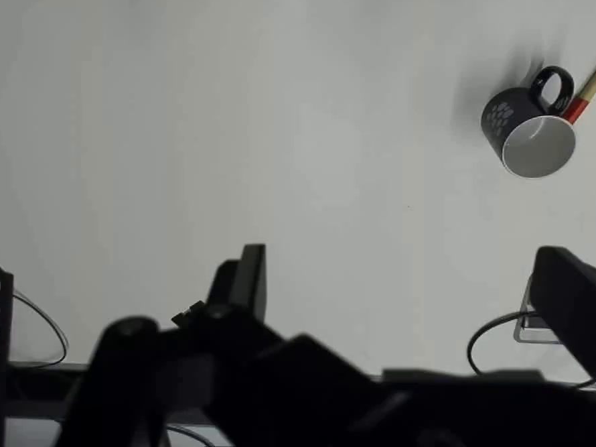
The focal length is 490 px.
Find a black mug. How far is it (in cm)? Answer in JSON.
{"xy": [530, 136], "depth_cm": 63.9}
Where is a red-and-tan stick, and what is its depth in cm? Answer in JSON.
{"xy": [581, 100], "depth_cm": 63.5}
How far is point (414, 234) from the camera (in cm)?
76.1
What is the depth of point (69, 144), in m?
0.732
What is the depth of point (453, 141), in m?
0.684
